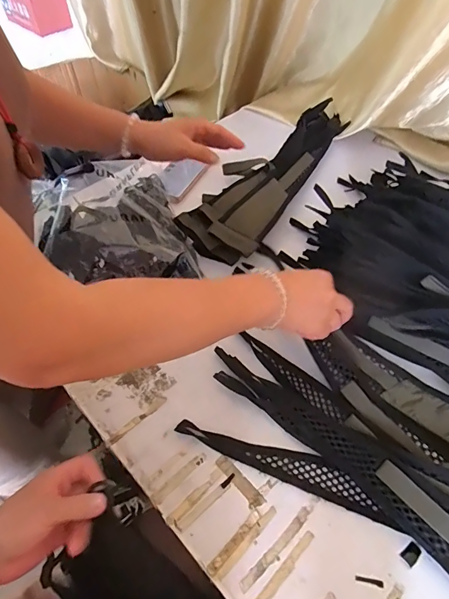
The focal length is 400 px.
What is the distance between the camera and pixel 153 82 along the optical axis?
125.6 centimetres

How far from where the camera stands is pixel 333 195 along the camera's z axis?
750 millimetres

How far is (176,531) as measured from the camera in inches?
16.66

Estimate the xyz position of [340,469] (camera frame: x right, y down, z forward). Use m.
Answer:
(0.132, 0.193, 0.452)

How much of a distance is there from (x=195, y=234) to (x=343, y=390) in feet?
1.08

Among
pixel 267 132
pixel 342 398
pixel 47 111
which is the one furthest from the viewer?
pixel 267 132

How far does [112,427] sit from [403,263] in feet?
1.43

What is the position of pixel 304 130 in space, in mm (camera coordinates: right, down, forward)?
(169, -355, 835)

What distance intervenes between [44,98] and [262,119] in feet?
1.61

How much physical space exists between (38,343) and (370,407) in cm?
38.4

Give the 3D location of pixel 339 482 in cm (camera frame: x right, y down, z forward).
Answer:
(12.9, 20.5, 44.7)

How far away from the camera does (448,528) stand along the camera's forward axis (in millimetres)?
394

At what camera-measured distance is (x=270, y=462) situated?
1.516 feet

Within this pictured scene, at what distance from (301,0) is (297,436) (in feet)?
2.97

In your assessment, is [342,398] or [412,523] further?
[342,398]

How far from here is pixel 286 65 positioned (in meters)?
1.01

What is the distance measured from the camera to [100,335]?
269 millimetres

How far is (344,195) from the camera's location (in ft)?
2.48

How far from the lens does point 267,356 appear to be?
0.54 metres

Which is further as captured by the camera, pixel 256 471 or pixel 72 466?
pixel 256 471

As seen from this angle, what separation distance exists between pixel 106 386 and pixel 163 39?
3.855 feet

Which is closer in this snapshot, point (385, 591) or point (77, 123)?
point (385, 591)

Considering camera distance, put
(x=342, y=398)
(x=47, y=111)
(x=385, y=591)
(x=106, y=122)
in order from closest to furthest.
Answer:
(x=385, y=591)
(x=342, y=398)
(x=47, y=111)
(x=106, y=122)
